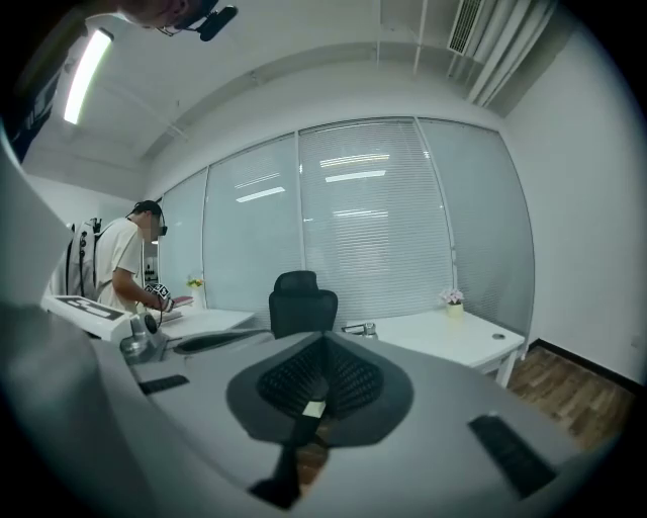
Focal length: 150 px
i need the depth for the spot at (x=322, y=268)
about 41.8 inches

i need the depth for the spot at (x=208, y=208)
about 51.7 inches

i need the depth for the spot at (x=393, y=187)
about 38.1 inches

i need the depth for the spot at (x=394, y=234)
about 38.0 inches

i need the depth for the spot at (x=259, y=221)
about 46.2 inches

i need the depth for the spot at (x=305, y=168)
about 43.5 inches

